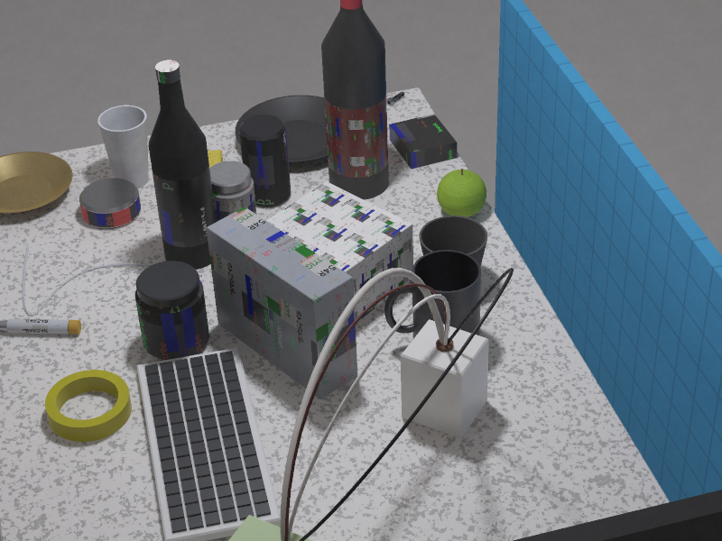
(1) Which object lies further away from the lens, the spot at pixel 35,147 or the jar @ 171,310?
Solution: the spot at pixel 35,147
(2) Answer this for the image: the spot at pixel 362,167 closer to the camera than the spot at pixel 226,249? Return a boolean.
Solution: false
(3) Give me the depth of the marker @ 41,326.
Solution: 192 cm
(4) Depth to the spot at pixel 151,103, please.
Solution: 388 cm
(5) How far off is the bottle @ 180,174 from the spot at pixel 673,338?
Solution: 68 cm
(6) What is the distance between the camera and the bottle @ 180,174?
Solution: 193 cm
